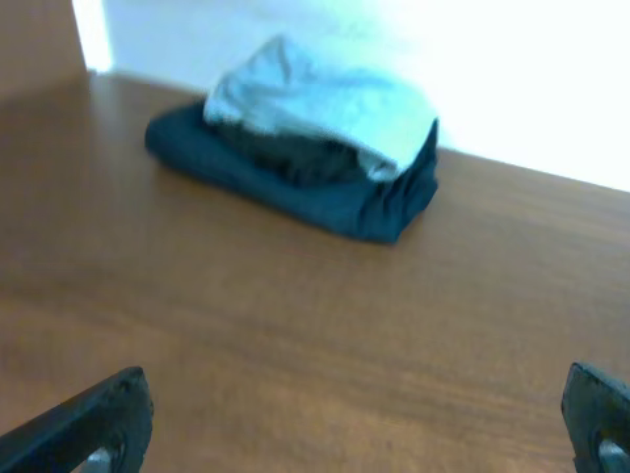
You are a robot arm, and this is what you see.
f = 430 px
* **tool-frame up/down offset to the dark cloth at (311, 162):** 3.8 centimetres down.
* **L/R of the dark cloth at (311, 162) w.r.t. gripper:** Left.
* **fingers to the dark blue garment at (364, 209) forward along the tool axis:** 28.3 centimetres.
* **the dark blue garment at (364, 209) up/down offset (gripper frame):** 7.4 centimetres down.
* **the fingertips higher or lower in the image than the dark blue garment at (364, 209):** Lower.
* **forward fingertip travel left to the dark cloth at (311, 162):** 31.0 centimetres.
